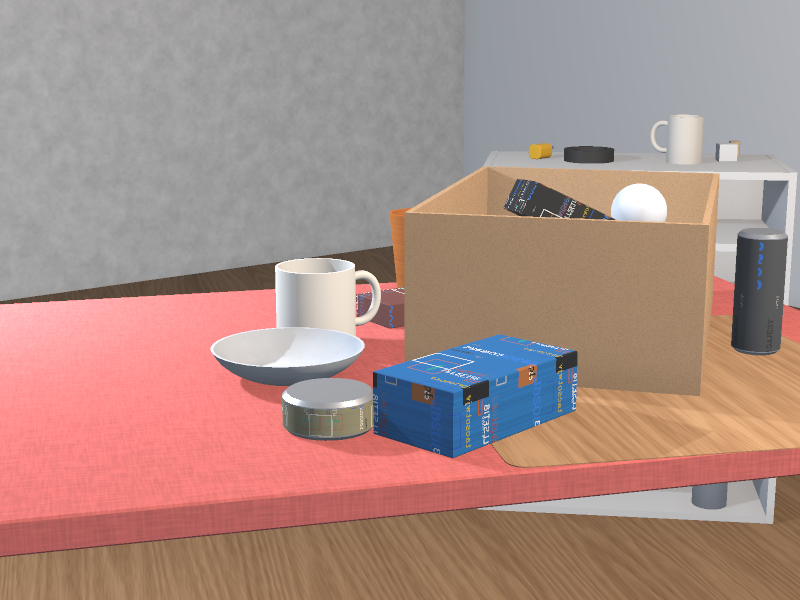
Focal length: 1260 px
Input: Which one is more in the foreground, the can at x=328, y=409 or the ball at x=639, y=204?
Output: can
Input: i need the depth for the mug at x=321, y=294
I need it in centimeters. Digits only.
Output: 137
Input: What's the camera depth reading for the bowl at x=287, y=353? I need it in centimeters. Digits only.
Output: 136
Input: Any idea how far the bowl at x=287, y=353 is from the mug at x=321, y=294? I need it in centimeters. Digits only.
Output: 7
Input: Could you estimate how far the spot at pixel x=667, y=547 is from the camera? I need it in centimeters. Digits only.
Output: 239
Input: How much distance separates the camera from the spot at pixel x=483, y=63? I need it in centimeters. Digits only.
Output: 541
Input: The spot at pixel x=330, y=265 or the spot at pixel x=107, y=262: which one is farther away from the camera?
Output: spot at pixel x=107, y=262
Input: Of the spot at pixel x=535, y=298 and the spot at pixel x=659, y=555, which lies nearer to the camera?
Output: spot at pixel x=535, y=298
